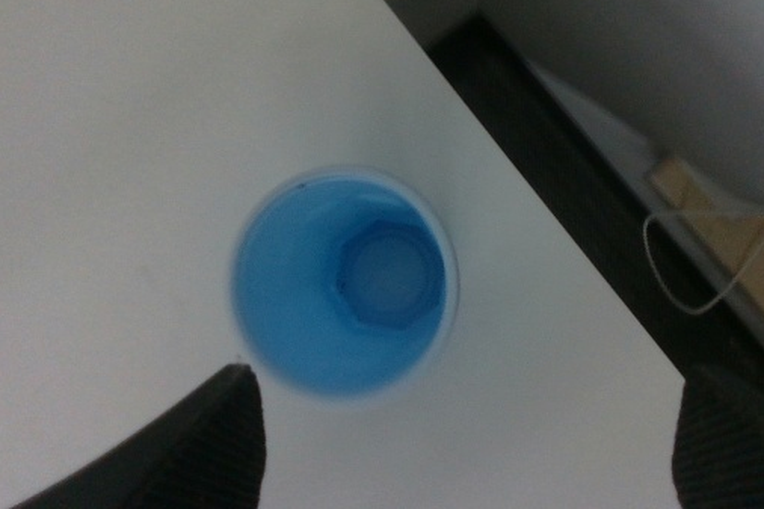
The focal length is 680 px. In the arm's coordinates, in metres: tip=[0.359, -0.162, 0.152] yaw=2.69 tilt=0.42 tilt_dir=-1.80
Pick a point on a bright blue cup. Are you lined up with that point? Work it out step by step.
Bright blue cup: pixel (345, 286)
Spot straight below the gripper: (485, 344)
Error right in the image ≈ -0.056 m
Error up in the image ≈ 0.023 m
Image right, in the arm's axes = (cos(yaw), sin(yaw)) = (cos(2.69), sin(2.69)) = (-0.900, 0.436)
Image up, in the arm's axes = (-sin(yaw), cos(yaw)) = (-0.436, -0.900)
Move = error right × image right + error up × image up = -0.056 × (-0.900, 0.436) + 0.023 × (-0.436, -0.900) = (0.040, -0.045) m
Target = tip + move = (0.359, -0.162) + (0.040, -0.045) = (0.399, -0.207) m
Distance to move = √(0.040² + (-0.045)²) = 0.060 m
Lined up (within 0.02 m)? 0.060 ≥ 0.02, so no
